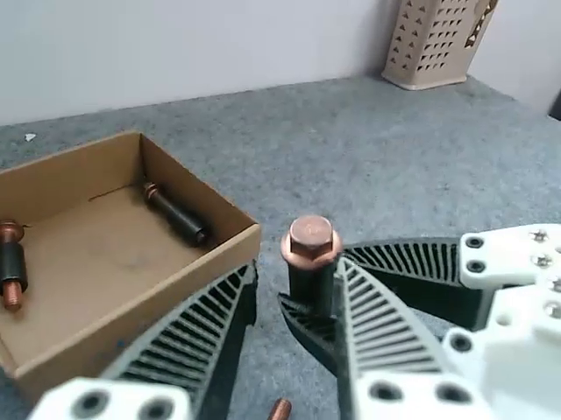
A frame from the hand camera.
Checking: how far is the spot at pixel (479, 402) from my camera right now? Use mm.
about 71 mm
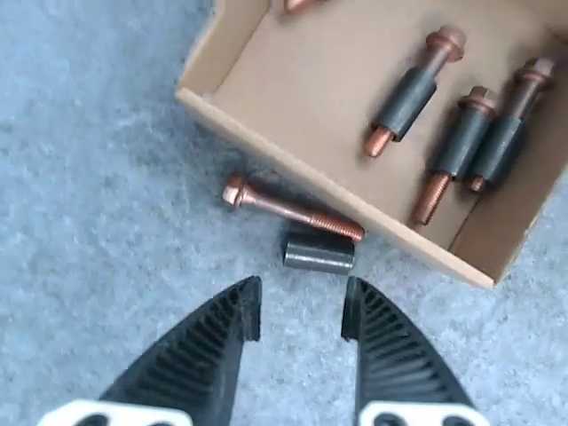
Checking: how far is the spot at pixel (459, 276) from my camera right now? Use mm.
about 178 mm
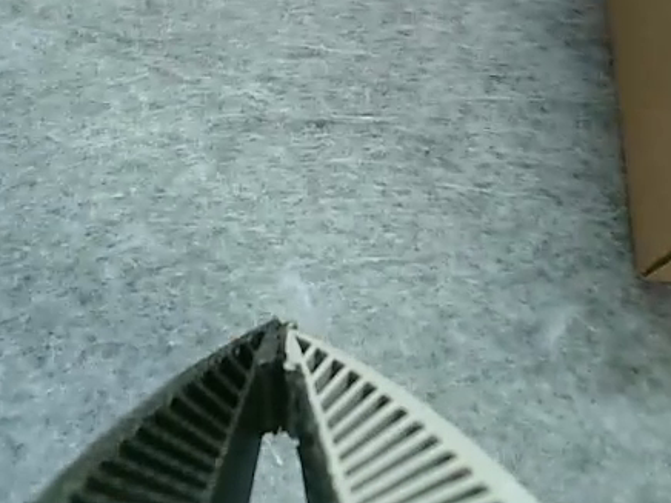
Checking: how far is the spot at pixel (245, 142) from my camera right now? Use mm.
about 208 mm
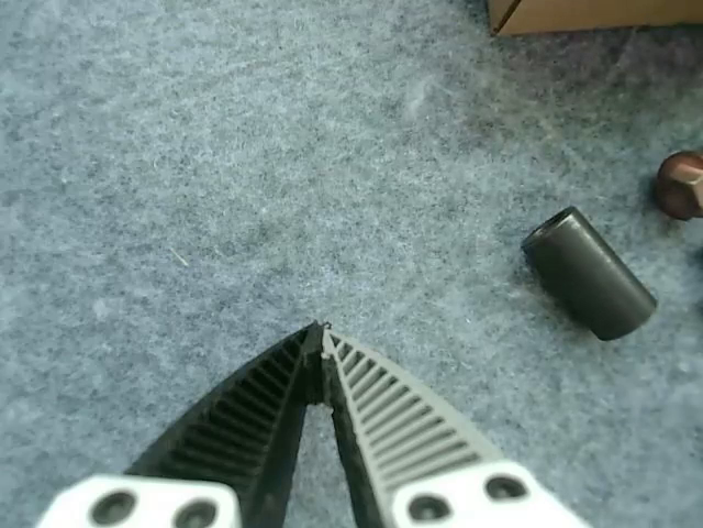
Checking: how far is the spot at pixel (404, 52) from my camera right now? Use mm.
about 147 mm
